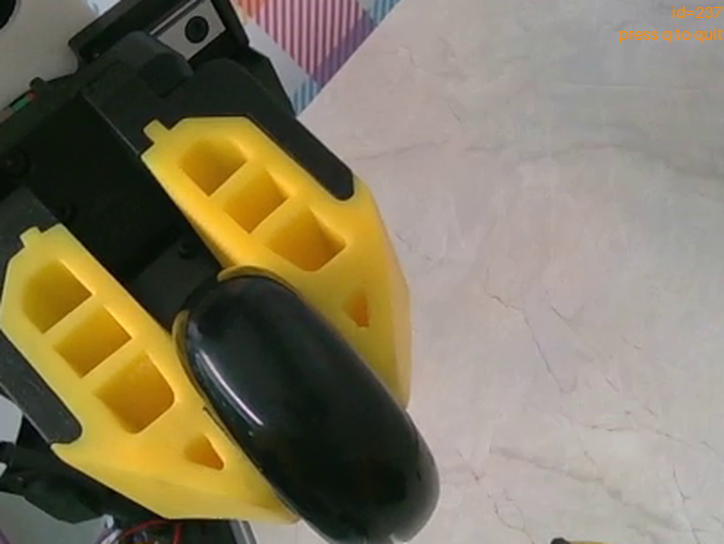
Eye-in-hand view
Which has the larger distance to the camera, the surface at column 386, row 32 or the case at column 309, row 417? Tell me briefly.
That's the surface at column 386, row 32.
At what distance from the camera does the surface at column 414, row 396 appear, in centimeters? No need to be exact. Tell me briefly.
Approximately 44 centimetres.
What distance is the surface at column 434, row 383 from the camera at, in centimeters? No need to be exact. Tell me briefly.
Close to 44 centimetres.
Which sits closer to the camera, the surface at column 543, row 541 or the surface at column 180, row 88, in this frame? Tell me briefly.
The surface at column 180, row 88, it seems.
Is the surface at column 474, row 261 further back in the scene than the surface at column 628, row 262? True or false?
True
